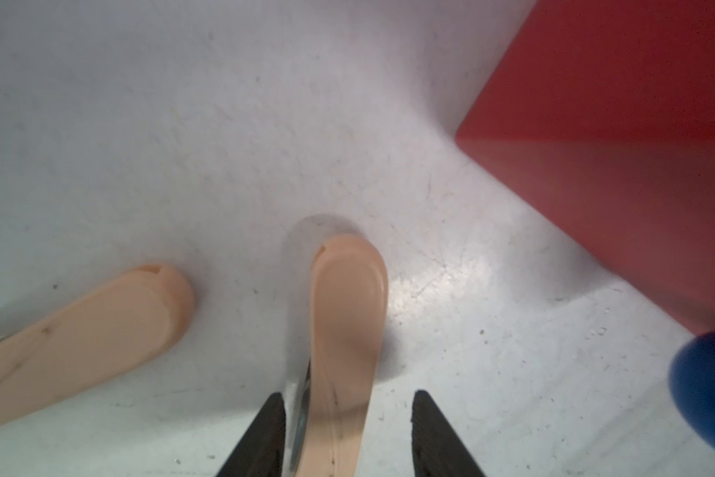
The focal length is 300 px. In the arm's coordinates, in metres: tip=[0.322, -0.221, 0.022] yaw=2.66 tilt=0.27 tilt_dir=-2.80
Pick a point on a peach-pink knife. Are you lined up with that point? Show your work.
Peach-pink knife: pixel (350, 317)
Going straight down, the gripper lands at: (335, 403)
Gap right in the image ≈ 0.004 m
Gap up in the image ≈ 0.030 m
Image right, in the arm's axes = (cos(yaw), sin(yaw)) = (cos(2.66), sin(2.66)) = (-0.886, 0.463)
Image up, in the arm's axes = (-sin(yaw), cos(yaw)) = (-0.463, -0.886)
Move = gap right × image right + gap up × image up = 0.004 × (-0.886, 0.463) + 0.030 × (-0.463, -0.886) = (-0.017, -0.025) m
New position = tip + move = (0.322, -0.221) + (-0.017, -0.025) = (0.305, -0.246) m
Length of the move = √((-0.017)² + (-0.025)²) = 0.030 m
Lined up (within 0.02 m)? 0.030 ≥ 0.02, so no
